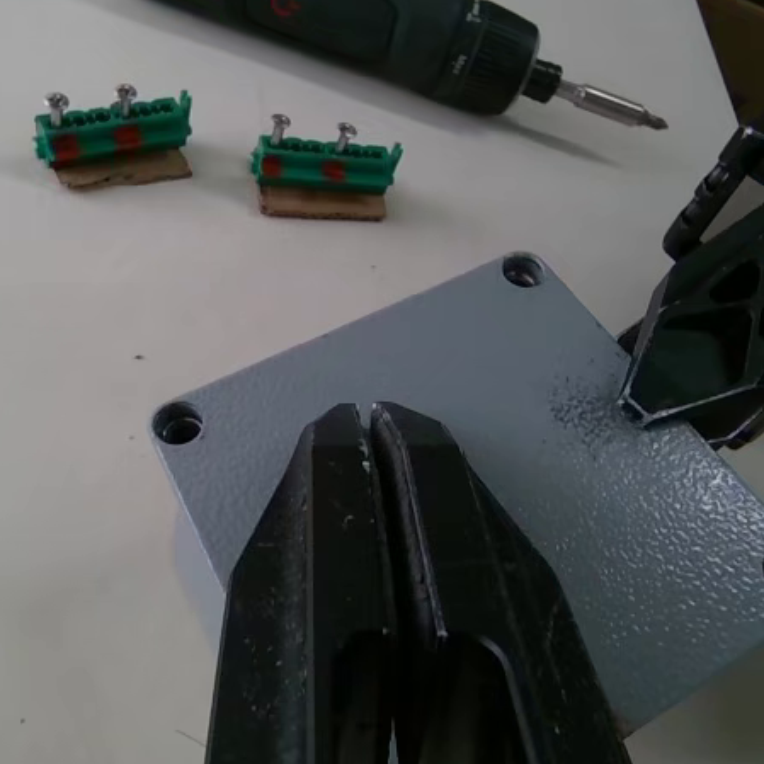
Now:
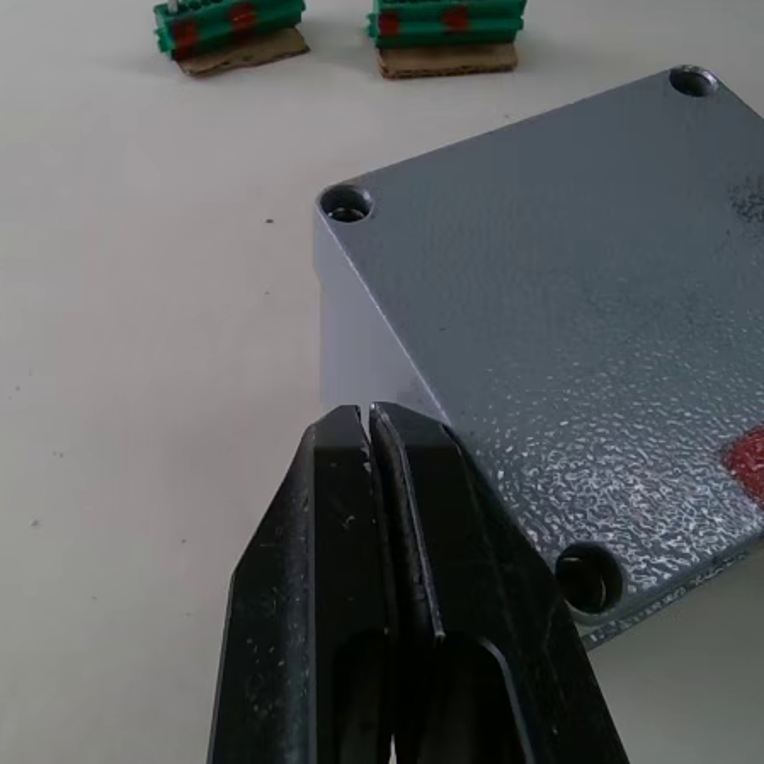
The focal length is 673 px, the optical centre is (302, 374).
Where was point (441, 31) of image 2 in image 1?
[319, 180]
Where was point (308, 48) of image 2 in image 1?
[191, 173]
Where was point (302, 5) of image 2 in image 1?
[187, 131]
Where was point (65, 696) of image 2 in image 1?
out of view
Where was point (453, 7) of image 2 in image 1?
[332, 161]
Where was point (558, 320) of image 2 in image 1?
hidden
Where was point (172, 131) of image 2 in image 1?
[44, 247]
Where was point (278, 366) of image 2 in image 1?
[137, 520]
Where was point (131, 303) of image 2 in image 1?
out of view
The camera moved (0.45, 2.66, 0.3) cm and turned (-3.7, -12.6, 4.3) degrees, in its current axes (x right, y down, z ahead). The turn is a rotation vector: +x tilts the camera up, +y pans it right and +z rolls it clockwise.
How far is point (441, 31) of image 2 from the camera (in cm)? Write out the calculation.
Same point in image 1: (319, 180)
Lens distortion: small
Corrected for the turn = (319, 180) rotated by (3.7, 12.6, -4.3) degrees = (455, 119)
Disparity in y = 119 - 31 = 88 px
Pixels from centre = 119 - 374 = -255 px
Depth = (focal length · move down - pixels from centre · move ahead) / disparity = (673 · 2.66 - (-255) · 0.3) / 88 = (1790.18 - (-76.5)) / 88 = 1866.68 / 88 = 21.2 cm
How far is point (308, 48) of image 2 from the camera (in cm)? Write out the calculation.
Same point in image 1: (191, 173)
Lens distortion: small
Corrected for the turn = (191, 173) rotated by (3.7, 12.6, -4.3) degrees = (323, 131)
Disparity in y = 131 - 48 = 83 px
Pixels from centre = 131 - 374 = -243 px
Depth = (focal length · move down - pixels from centre · move ahead) / disparity = (673 · 2.66 - (-243) · 0.3) / 83 = (1790.18 - (-72.9)) / 83 = 1863.08 / 83 = 22.4 cm
